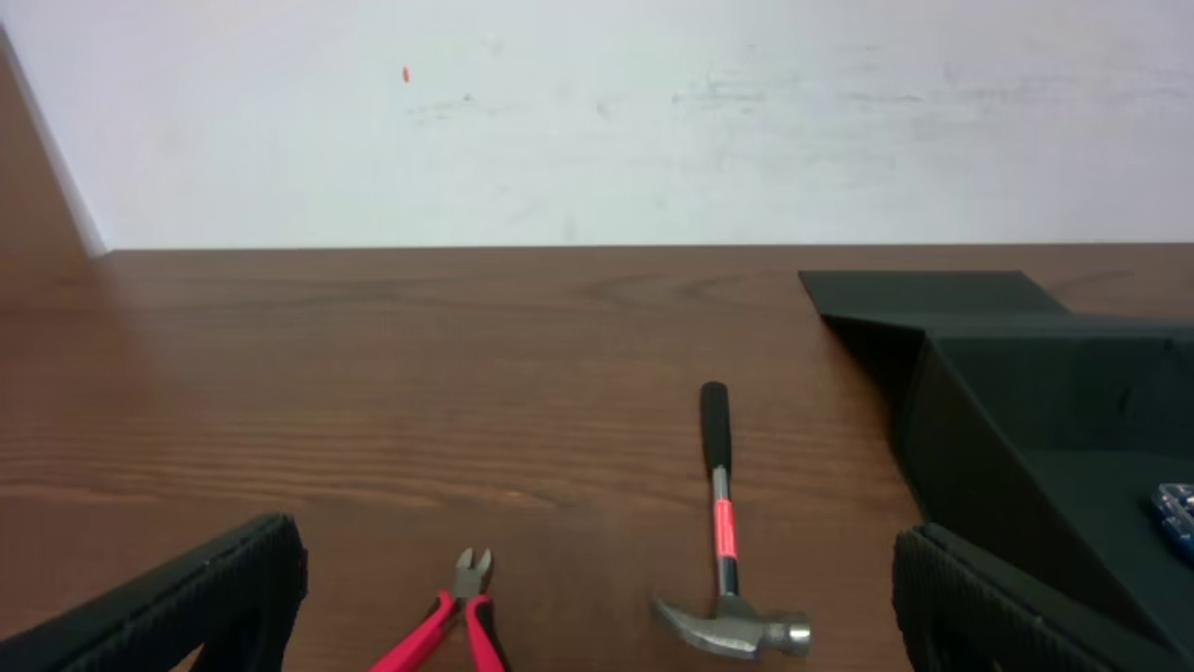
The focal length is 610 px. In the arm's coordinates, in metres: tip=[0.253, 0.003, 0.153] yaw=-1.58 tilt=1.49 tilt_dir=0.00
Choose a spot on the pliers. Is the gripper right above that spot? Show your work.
Pliers: at (467, 598)
Spot straight below the gripper: below the image
Error right in the image ~ -0.062 m
Error up in the image ~ 0.104 m
Image right, in the arm's axes = (cos(yaw), sin(yaw)) = (cos(-1.58), sin(-1.58)) = (-0.009, -1.000)
Image up, in the arm's axes = (-sin(yaw), cos(yaw)) = (1.000, -0.009)
Move = error right * image right + error up * image up = -0.062 * (-0.009, -1.000) + 0.104 * (1.000, -0.009) = (0.105, 0.061) m
Goal = tip + move = (0.253, 0.003) + (0.105, 0.061) = (0.358, 0.064) m
Length of the move = sqrt(0.105**2 + 0.061**2) = 0.121 m
Lined up (within 0.02 m)? 0.121 >= 0.02, so no
